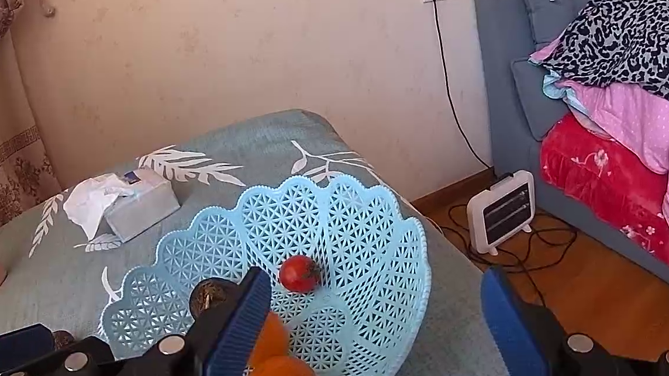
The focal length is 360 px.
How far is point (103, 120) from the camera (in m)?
0.926
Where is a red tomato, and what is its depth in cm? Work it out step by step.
Location: (300, 273)
Endpoints: (279, 274), (320, 274)
Apparent span = 320 - 279 = 41 px
Physical span ~ 2.8 cm
Distance = focal length * physical span / apparent span = 360 * 2.8 / 41 = 24.6 cm
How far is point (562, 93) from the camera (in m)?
1.160
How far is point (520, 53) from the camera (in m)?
1.312
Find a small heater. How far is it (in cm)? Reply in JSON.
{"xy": [501, 210], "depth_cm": 124.4}
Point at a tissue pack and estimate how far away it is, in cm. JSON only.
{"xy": [131, 215], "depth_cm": 35.5}
